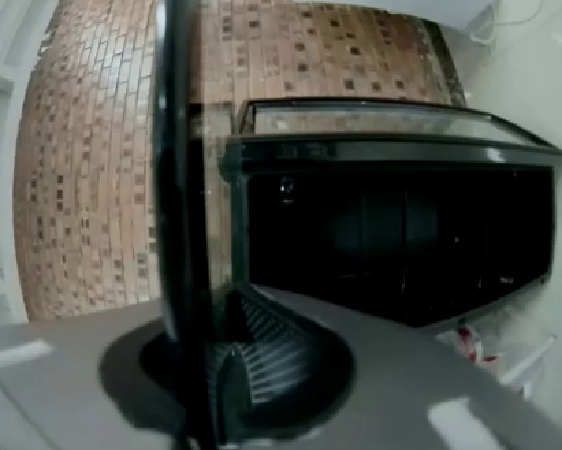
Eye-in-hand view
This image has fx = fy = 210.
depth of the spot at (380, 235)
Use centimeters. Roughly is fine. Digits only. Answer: 64
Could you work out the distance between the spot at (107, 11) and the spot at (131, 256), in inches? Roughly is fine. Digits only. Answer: 52
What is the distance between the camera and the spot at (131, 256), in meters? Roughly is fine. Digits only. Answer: 0.67
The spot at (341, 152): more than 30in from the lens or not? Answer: nope
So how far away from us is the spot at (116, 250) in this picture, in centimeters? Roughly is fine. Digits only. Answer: 66
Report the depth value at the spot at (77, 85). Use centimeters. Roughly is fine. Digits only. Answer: 53
